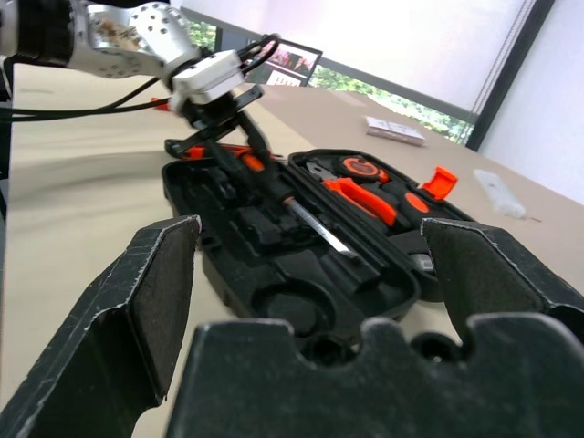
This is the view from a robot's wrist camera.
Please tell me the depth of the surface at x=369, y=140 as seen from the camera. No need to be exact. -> About 65 centimeters.
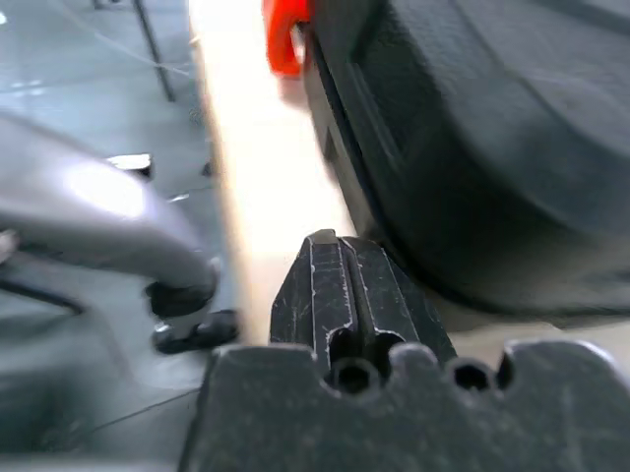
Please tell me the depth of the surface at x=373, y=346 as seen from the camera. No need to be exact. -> About 6 centimeters.
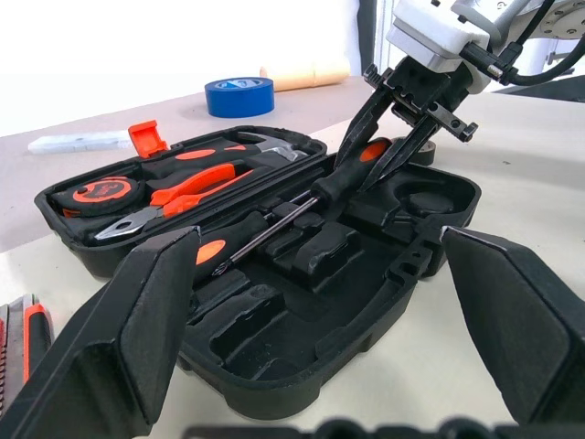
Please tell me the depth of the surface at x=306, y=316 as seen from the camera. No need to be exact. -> About 19 centimeters.
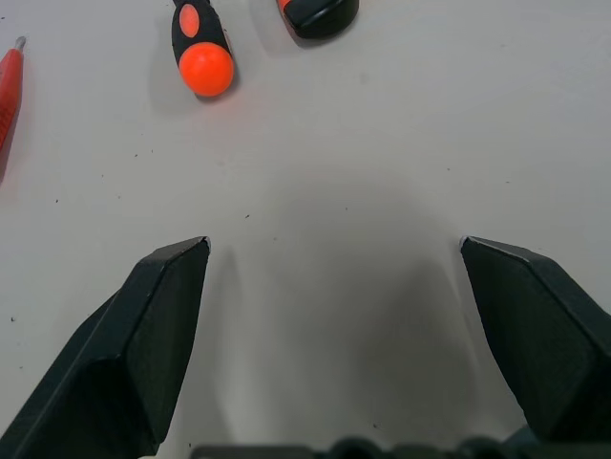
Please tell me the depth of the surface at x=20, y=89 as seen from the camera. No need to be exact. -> About 19 centimeters.
